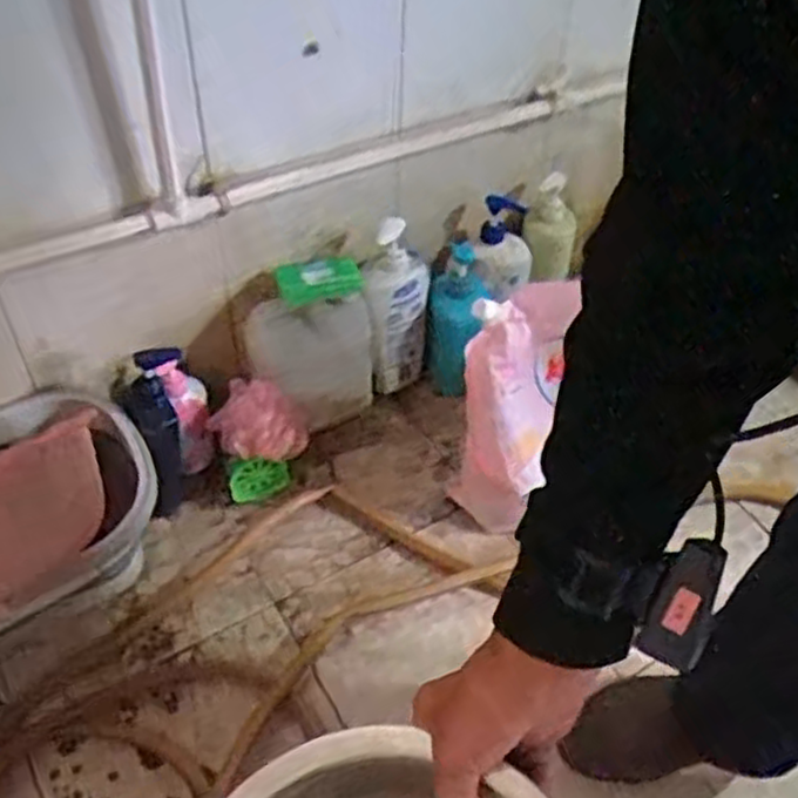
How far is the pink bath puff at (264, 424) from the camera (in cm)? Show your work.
Endpoints: (208, 423), (306, 423)
Real size ≈ 12.5 cm
Size in the image = 306 - 208 = 98 px
Focal length ≈ 870 px
Distance from the camera = focal length * real size / size in the image = 870 * 12.5 / 98 = 111.0 cm
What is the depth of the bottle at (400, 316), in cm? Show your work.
Endpoints: (390, 216), (407, 386)
Real size ≈ 24.0 cm
Size in the image = sqrt((407 - 390)^2 + (386 - 216)^2) = 171 px
Distance from the camera = focal length * real size / size in the image = 870 * 24.0 / 171 = 122.1 cm
